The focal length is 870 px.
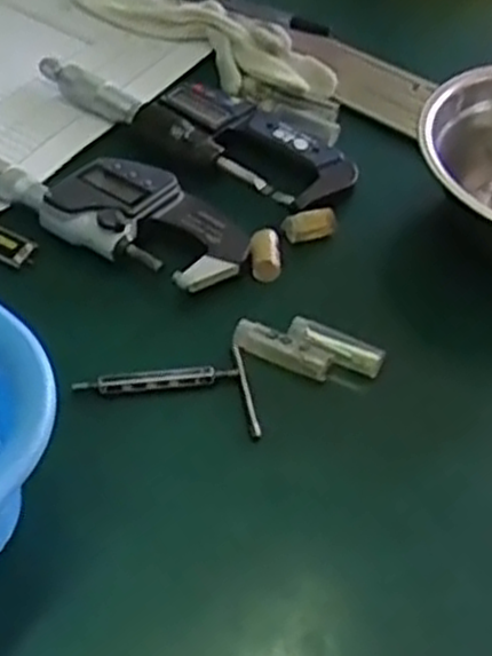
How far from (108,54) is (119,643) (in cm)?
34.0

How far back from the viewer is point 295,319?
14.98 inches

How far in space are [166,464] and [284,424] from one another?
0.174ft

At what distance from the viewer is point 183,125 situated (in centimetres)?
44.7

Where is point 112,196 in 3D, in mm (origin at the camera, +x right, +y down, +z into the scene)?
(-62, -61, 404)

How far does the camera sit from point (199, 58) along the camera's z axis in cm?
50.2

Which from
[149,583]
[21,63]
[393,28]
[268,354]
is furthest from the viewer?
[393,28]

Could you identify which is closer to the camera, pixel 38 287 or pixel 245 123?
pixel 38 287

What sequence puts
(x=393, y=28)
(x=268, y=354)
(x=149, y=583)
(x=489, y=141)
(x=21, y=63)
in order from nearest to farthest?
(x=149, y=583) → (x=268, y=354) → (x=489, y=141) → (x=21, y=63) → (x=393, y=28)

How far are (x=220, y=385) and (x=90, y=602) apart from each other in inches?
4.07

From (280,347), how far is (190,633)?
12.5cm

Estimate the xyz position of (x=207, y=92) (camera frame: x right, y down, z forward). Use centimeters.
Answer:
(-2.0, -12.4, 46.3)

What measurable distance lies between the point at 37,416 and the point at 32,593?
8.8cm

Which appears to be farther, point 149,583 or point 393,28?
point 393,28

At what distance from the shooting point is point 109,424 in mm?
354

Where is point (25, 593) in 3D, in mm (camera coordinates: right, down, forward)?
(-81, 98, 316)

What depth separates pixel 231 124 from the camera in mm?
453

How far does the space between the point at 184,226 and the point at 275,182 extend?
59 millimetres

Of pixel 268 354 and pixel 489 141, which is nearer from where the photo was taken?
pixel 268 354

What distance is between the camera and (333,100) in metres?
0.480

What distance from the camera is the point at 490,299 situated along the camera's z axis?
419 millimetres

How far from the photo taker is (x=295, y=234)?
1.377 ft

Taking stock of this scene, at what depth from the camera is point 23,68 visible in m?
0.487
